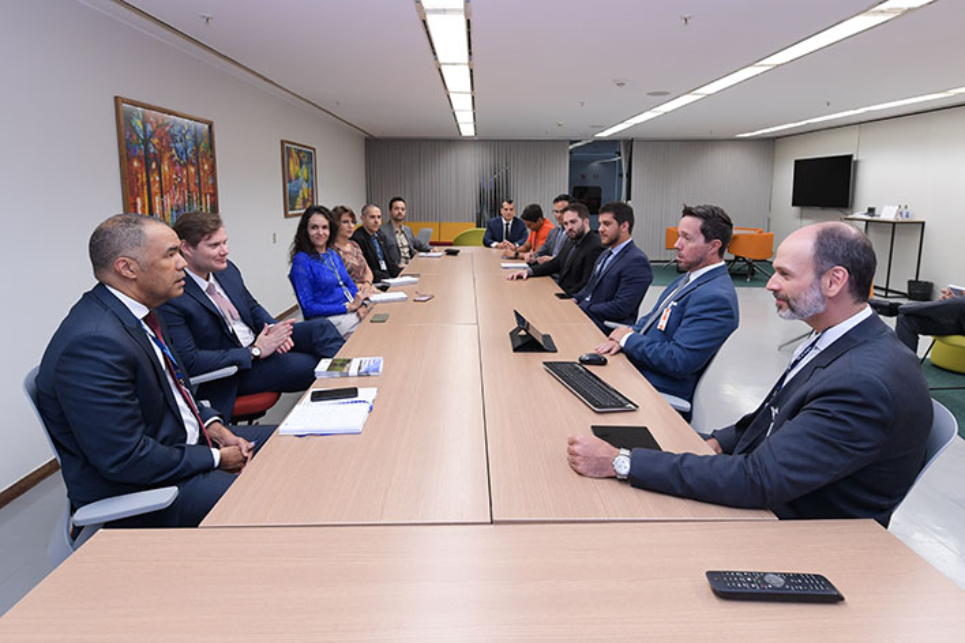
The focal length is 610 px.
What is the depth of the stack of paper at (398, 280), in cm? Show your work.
Edge pixels: (382, 282), (419, 278)
Actual size across the view ≈ 32.7 cm
Apparent size = √((419 − 382)² + (282 − 278)²) = 37 px
Depth = focal length × actual size / apparent size = 610 × 32.7 / 37 = 539.1 cm
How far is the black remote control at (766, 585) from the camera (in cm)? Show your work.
Edge pixels: (709, 585), (839, 590)
Actual size across the view ≈ 24.0 cm
Apparent size = √((839 − 709)² + (590 − 585)²) = 130 px
Depth = focal length × actual size / apparent size = 610 × 24.0 / 130 = 112.6 cm
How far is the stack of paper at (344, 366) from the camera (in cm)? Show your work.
Edge pixels: (315, 368), (383, 366)
Actual size across the view ≈ 29.4 cm
Apparent size = √((383 − 315)² + (368 − 366)²) = 68 px
Depth = focal length × actual size / apparent size = 610 × 29.4 / 68 = 263.7 cm
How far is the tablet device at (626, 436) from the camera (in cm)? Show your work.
Edge pixels: (590, 427), (661, 448)
Actual size across the view ≈ 23.0 cm
Apparent size = √((661 − 590)² + (448 − 427)²) = 74 px
Depth = focal length × actual size / apparent size = 610 × 23.0 / 74 = 189.6 cm
